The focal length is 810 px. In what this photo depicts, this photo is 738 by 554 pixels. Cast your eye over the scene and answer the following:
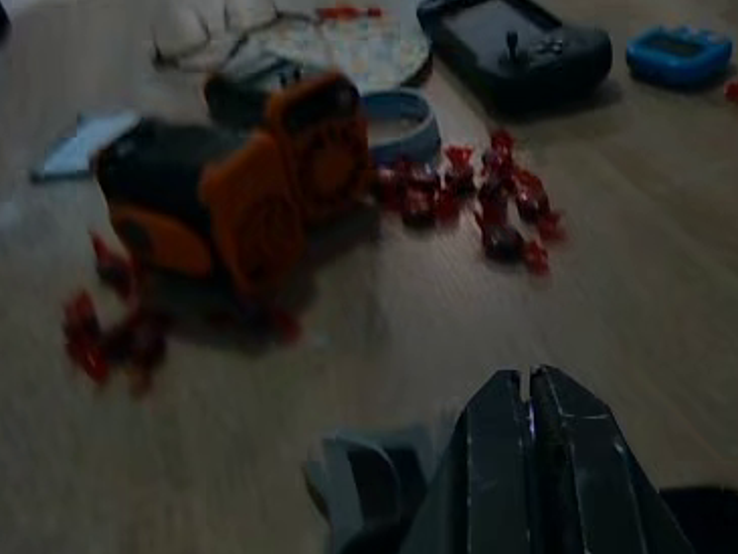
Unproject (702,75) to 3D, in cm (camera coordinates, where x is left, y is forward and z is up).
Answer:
(-23.7, 55.3, 14.4)

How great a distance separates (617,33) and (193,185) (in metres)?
0.407

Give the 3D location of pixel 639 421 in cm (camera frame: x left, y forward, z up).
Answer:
(-11.8, 33.9, -6.3)

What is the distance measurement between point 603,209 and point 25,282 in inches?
14.44

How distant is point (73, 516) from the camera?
0.372 m

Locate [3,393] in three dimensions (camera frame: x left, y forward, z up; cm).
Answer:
(19.5, 45.4, -6.3)

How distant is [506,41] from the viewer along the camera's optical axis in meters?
0.570

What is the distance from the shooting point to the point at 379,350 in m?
0.416

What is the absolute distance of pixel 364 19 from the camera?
2.539 ft

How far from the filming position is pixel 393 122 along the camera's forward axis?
596mm

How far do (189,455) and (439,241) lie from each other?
19.0cm

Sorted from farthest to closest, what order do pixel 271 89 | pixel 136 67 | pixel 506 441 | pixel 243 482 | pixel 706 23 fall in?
pixel 136 67 → pixel 706 23 → pixel 271 89 → pixel 243 482 → pixel 506 441

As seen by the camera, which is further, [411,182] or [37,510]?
[411,182]

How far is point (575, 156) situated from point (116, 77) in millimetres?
476

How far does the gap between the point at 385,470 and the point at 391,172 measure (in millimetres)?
276

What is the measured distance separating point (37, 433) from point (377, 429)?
0.582 ft

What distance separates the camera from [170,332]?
46.4cm

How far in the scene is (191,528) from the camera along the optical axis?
0.351 m

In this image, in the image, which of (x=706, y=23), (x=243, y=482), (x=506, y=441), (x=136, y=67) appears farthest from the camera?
(x=136, y=67)

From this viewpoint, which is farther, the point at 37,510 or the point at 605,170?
the point at 605,170

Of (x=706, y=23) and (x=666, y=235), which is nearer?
(x=666, y=235)

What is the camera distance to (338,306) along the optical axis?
1.487 feet

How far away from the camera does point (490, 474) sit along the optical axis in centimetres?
8.0
